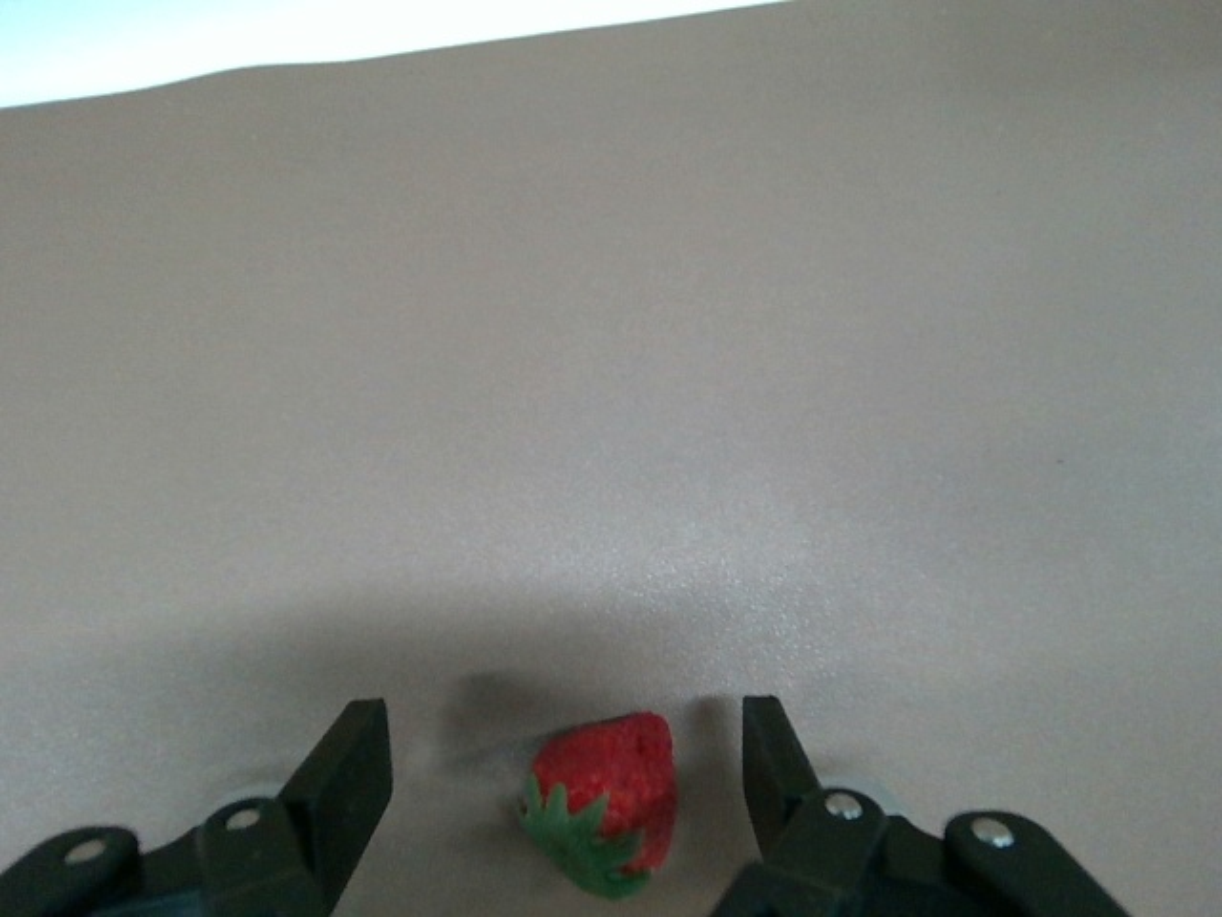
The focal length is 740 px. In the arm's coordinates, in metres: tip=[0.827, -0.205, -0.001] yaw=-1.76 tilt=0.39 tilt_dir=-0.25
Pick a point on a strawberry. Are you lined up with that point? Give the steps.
Strawberry: pixel (600, 807)
Spot straight below the gripper: (567, 730)
Error right in the picture ≈ 0.007 m
Error up in the picture ≈ -0.012 m
Picture right, in the arm's axes = (cos(yaw), sin(yaw)) = (cos(-1.76), sin(-1.76)) = (-0.188, -0.982)
Picture up, in the arm's axes = (-sin(yaw), cos(yaw)) = (0.982, -0.188)
Move = error right * picture right + error up * picture up = 0.007 * (-0.188, -0.982) + (-0.012) * (0.982, -0.188) = (-0.013, -0.005) m
Target = tip + move = (0.827, -0.205) + (-0.013, -0.005) = (0.814, -0.210) m
Distance to move = sqrt((-0.013)^2 + (-0.005)^2) = 0.014 m
Lined up (within 0.02 m)? 0.014 < 0.02, so yes
